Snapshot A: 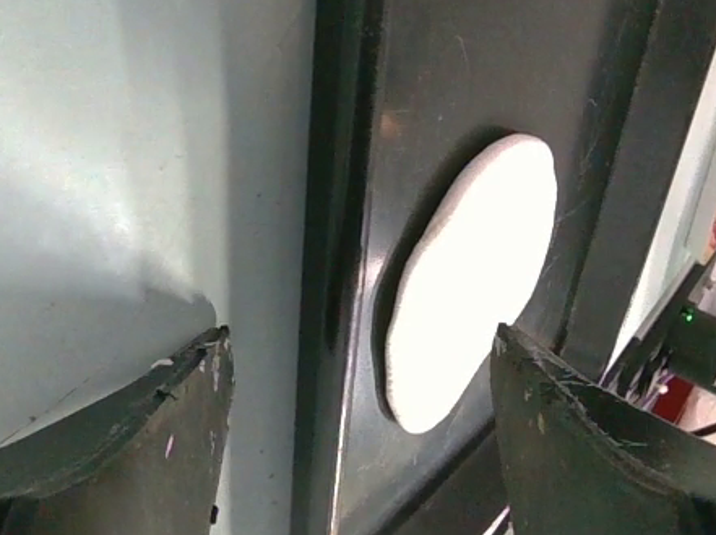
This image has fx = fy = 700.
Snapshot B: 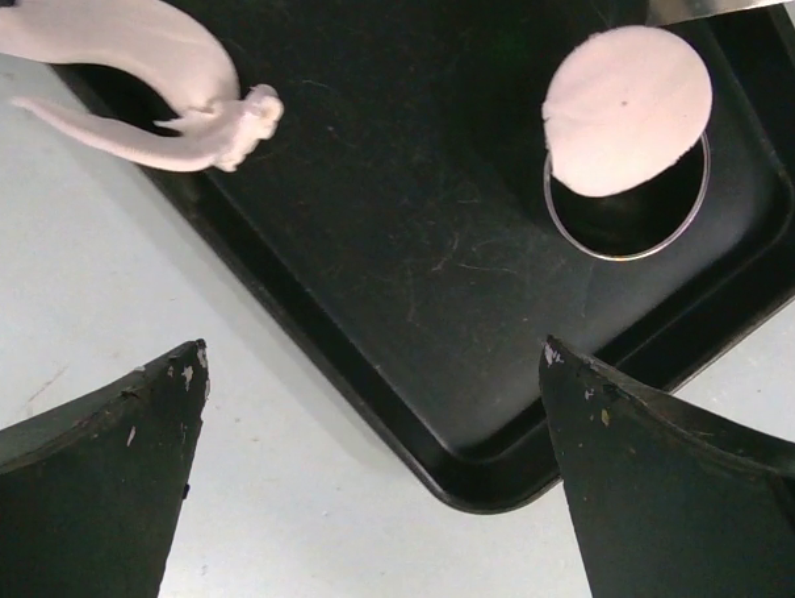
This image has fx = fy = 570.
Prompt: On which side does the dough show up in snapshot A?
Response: right

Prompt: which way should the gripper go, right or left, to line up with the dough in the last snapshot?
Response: right

